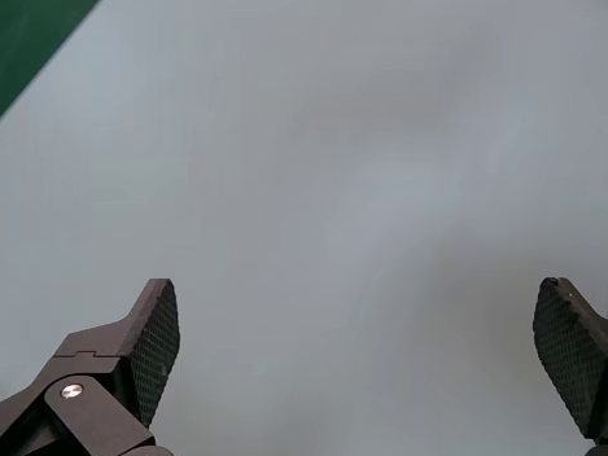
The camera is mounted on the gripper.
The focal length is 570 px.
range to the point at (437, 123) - 58.6 cm.
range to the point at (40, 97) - 50.2 cm.
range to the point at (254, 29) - 58.6 cm.
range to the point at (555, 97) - 63.8 cm.
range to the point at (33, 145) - 48.1 cm.
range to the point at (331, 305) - 47.8 cm.
